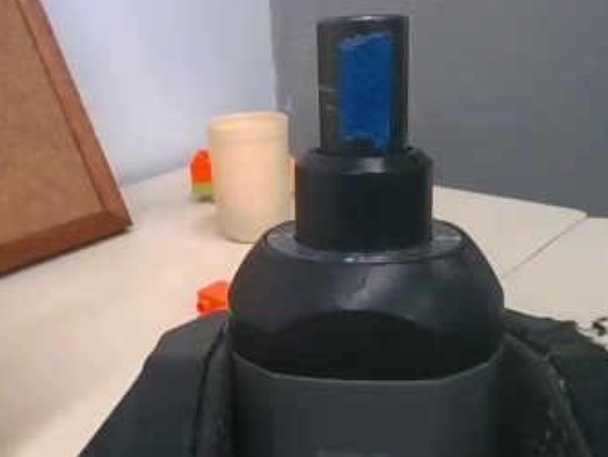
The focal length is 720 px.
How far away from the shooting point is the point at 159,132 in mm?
753

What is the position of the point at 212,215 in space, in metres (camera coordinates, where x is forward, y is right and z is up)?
(0.613, -0.078, 0.010)

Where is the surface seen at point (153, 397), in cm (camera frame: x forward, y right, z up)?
(7.4, -1.6, -1.8)

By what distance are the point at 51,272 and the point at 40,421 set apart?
0.199 meters

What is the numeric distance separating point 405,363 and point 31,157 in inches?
20.67

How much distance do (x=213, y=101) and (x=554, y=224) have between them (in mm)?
413

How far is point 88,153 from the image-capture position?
0.582 meters

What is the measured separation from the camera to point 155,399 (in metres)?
0.074

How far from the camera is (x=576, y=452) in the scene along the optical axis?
0.066 meters

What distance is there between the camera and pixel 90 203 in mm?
574

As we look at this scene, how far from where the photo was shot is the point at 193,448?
6.7 cm

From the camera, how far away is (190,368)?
3.10 inches

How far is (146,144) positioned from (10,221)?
0.241 meters

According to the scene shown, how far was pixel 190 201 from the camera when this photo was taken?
0.656 meters

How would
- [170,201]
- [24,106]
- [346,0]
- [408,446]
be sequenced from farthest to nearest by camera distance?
[346,0]
[170,201]
[24,106]
[408,446]

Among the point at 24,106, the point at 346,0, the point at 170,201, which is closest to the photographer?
the point at 24,106

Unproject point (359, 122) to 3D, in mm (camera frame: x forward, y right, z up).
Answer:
(81, 6, 12)

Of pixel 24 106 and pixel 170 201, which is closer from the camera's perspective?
pixel 24 106

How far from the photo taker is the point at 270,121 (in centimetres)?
54.2

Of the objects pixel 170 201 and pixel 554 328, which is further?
pixel 170 201

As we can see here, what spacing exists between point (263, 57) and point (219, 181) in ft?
1.145

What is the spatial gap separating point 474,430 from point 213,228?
1.674ft

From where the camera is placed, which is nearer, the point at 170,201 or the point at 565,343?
the point at 565,343
